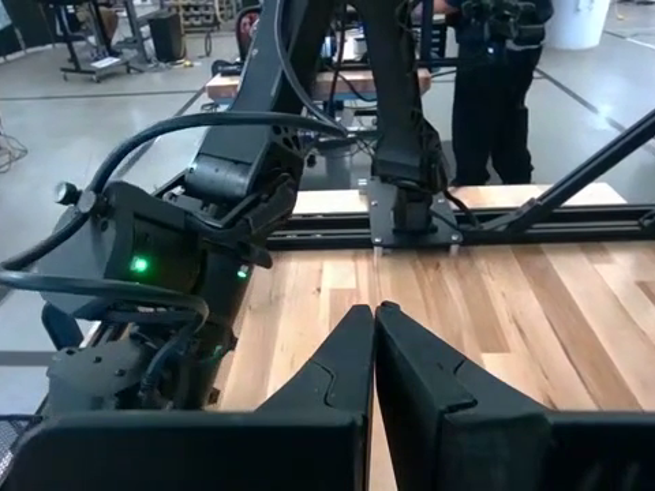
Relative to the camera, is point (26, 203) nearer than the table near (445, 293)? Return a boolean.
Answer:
false
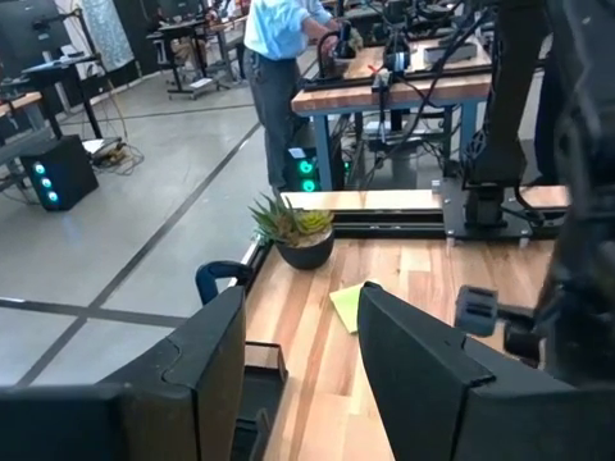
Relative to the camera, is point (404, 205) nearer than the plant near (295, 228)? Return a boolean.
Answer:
false
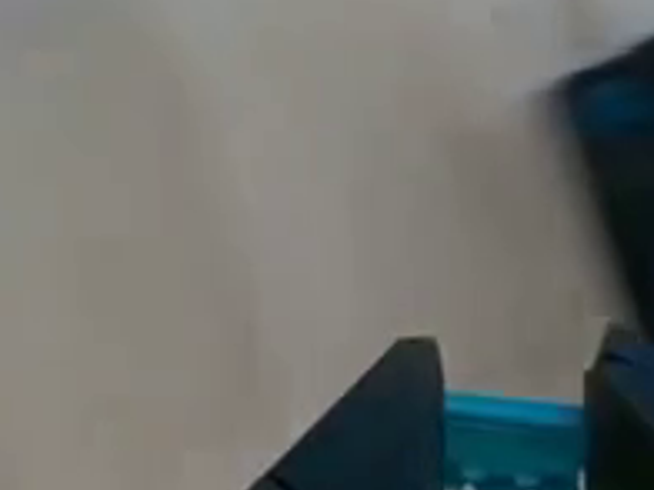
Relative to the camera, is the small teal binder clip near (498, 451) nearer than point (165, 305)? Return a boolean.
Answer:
true
